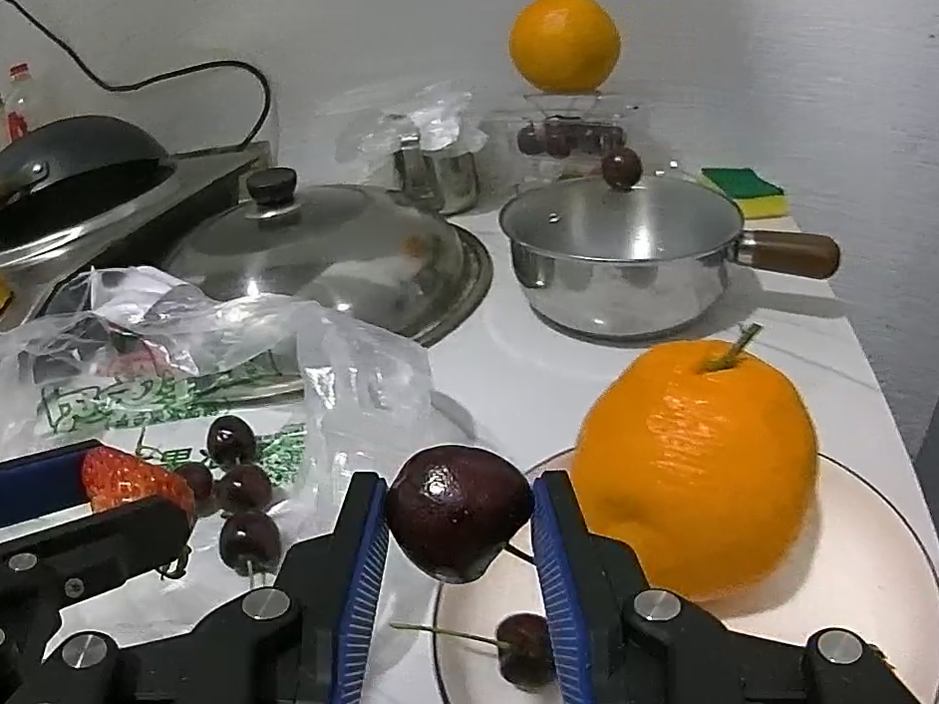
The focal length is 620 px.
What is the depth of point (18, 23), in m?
0.743
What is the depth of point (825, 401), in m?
0.307
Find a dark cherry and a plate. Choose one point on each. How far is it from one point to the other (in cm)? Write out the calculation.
Dark cherry: pixel (458, 509), depth ~ 11.2 cm
Plate: pixel (881, 543), depth ~ 19.0 cm
Gap across the image ~ 17.5 cm
Depth gap = 19.0 - 11.2 = 7.8 cm
Total distance = sqrt(gap across the image**2 + depth gap**2) = sqrt(17.5**2 + 7.8**2) = 19.2 cm
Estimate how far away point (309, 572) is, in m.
0.088
